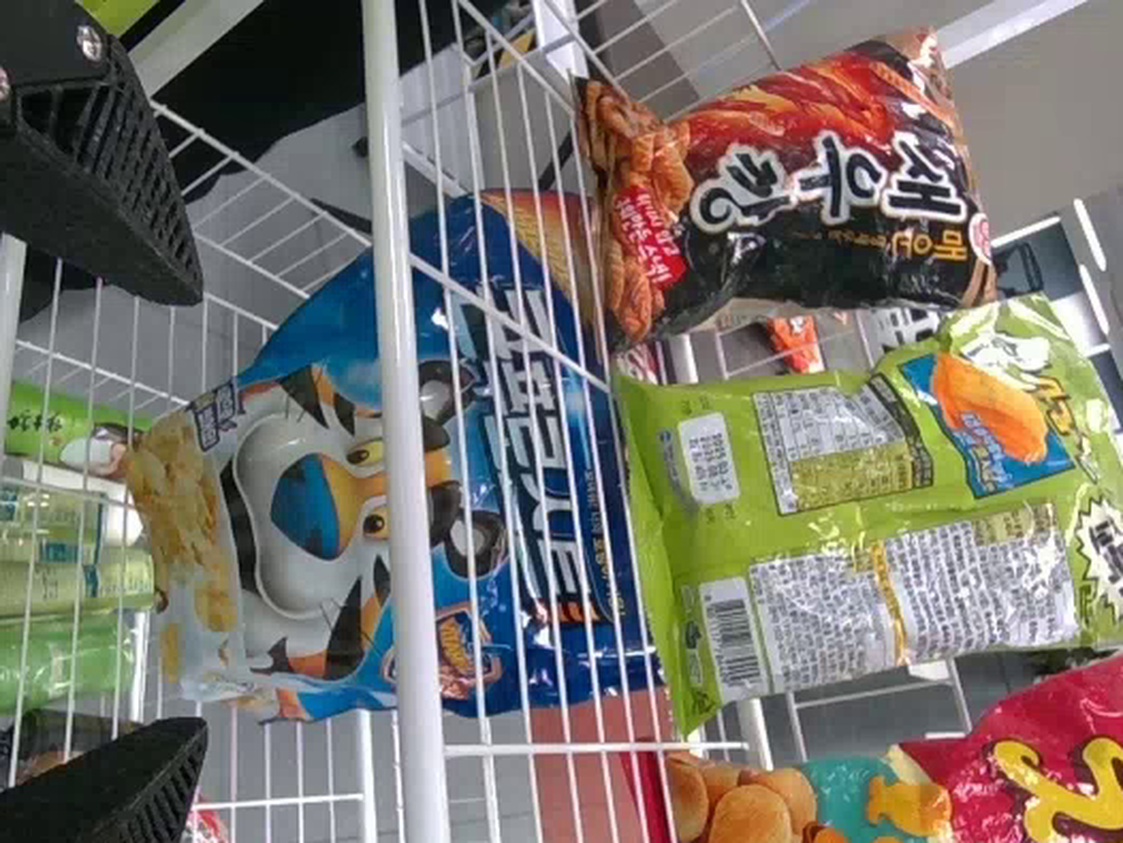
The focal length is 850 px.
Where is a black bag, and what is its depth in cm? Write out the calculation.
Position in the image: (808, 193)
Edges: (606, 216), (967, 165)
Span in pixels = sqrt((967 - 606)**2 + (216 - 165)**2) = 365 px
Real span ~ 17.4 cm
Distance = focal length * real span / span in pixels = 850 * 17.4 / 365 = 40.5 cm
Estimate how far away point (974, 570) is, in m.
0.338
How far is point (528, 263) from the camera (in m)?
0.430
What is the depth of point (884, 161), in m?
0.384
